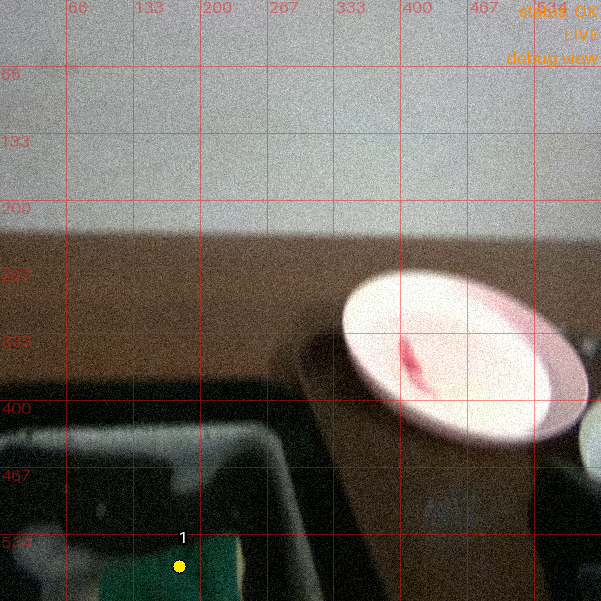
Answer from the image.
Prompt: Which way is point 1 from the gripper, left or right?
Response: Left.

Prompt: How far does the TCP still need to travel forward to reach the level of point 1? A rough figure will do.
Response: Around 0.09 metres.

